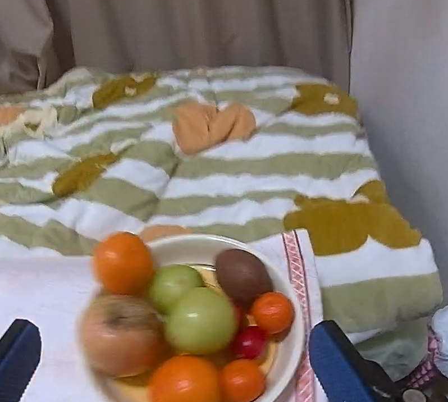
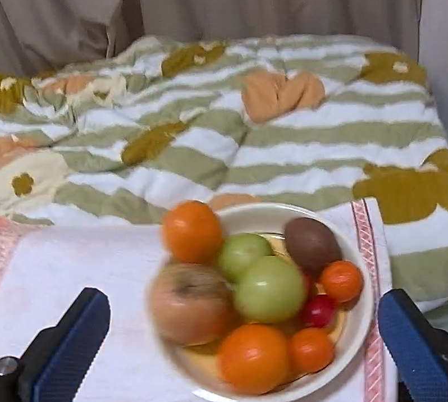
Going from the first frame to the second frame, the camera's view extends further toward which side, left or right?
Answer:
left
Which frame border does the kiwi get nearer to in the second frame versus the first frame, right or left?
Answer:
right
